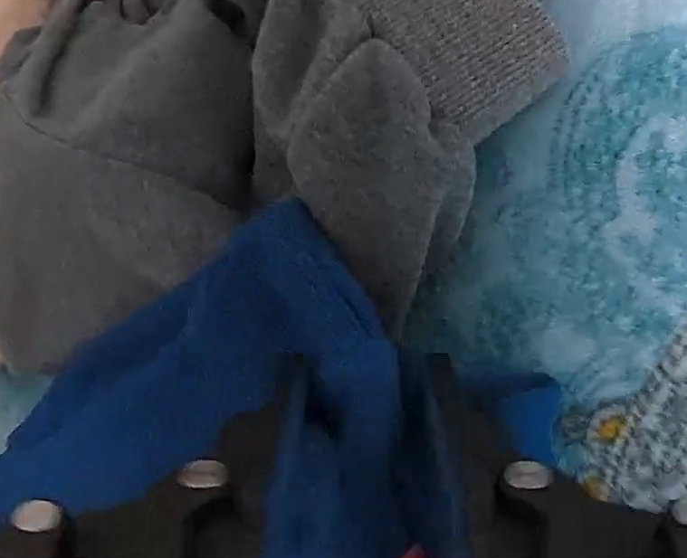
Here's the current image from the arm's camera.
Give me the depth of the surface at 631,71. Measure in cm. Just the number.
13.2

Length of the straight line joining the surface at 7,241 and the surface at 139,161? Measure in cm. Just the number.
6.2

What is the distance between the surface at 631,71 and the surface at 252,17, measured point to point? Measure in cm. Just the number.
11.2

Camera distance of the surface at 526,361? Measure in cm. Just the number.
14.2

